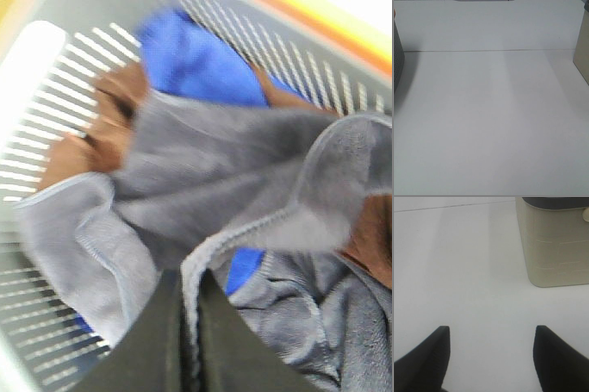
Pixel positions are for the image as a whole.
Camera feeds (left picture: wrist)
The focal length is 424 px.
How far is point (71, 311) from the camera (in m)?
0.348
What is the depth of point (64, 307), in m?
0.347
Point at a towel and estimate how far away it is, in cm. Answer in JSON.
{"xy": [238, 164], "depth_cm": 30.9}
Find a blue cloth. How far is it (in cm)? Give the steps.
Location: (193, 60)
Endpoints: (141, 28), (241, 105)
Apparent size = sqrt((241 - 141)**2 + (105 - 28)**2) = 126 px
Actual size ~ 9.6 cm
Depth = focal length * actual size / apparent size = 424 * 9.6 / 126 = 32.3 cm
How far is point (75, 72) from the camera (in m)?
0.327
